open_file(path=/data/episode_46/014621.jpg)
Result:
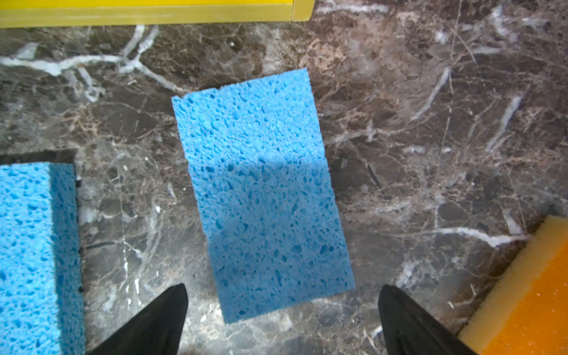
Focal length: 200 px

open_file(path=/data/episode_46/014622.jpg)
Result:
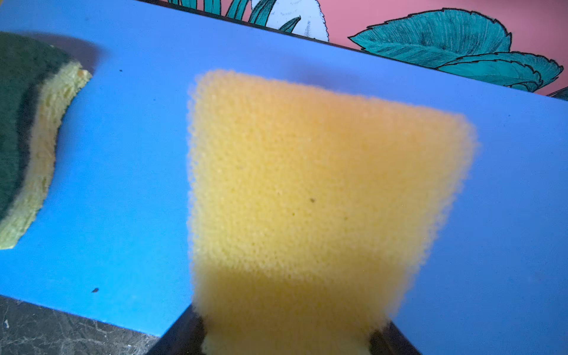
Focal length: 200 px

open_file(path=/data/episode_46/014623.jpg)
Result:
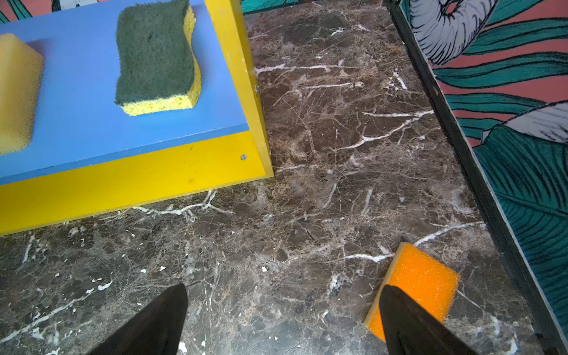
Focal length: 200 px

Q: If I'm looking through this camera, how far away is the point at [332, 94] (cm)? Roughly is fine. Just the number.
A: 36
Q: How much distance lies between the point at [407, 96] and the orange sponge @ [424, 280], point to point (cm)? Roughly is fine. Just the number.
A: 28
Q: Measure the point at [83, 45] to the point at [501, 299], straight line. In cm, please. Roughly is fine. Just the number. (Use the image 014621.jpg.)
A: 30
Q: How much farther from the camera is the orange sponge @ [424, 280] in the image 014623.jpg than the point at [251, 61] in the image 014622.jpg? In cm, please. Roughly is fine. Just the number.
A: 10
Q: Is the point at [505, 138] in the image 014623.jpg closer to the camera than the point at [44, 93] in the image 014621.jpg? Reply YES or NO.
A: NO
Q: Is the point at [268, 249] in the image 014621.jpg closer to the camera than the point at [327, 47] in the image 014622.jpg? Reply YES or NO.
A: YES
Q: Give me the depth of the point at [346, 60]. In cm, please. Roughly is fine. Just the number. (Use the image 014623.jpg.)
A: 38
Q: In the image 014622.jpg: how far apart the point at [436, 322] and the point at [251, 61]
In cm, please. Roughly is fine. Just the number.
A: 19
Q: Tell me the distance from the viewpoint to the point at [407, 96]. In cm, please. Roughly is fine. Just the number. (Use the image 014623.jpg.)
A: 35
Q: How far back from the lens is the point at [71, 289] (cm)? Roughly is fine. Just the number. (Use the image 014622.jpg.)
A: 11
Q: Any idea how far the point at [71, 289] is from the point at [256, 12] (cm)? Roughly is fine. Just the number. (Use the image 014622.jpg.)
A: 41
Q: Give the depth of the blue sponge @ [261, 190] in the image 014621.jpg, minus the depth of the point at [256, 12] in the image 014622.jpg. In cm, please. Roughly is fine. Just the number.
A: -24
